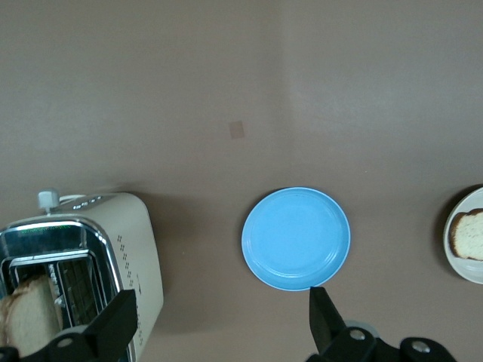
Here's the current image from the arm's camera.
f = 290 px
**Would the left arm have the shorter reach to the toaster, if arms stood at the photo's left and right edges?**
yes

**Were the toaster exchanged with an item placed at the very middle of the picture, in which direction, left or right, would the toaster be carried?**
right

